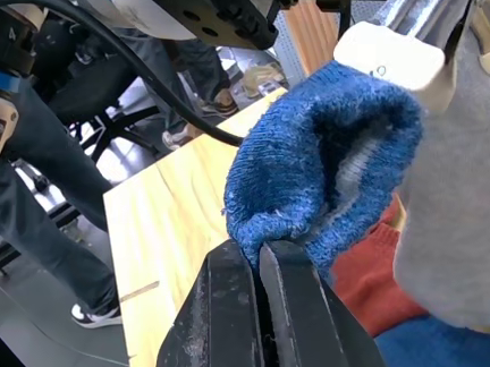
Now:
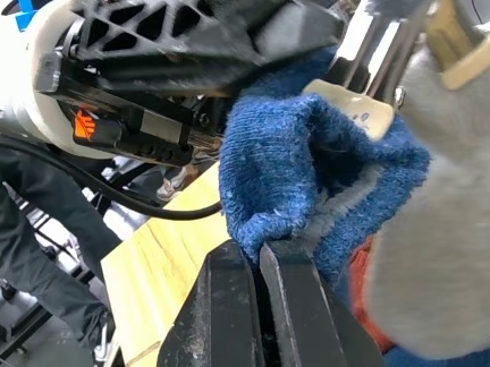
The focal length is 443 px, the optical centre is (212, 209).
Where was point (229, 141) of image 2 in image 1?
moved
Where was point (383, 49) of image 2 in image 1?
moved
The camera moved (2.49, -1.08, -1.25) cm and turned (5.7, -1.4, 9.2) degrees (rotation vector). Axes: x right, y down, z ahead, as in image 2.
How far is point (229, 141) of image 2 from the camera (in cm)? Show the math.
In image 1: it moved, so can't triangulate
Depth by eye ~ 9.7 cm
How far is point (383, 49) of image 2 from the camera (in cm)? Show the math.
In image 1: it moved, so can't triangulate
Depth by eye ~ 10.6 cm
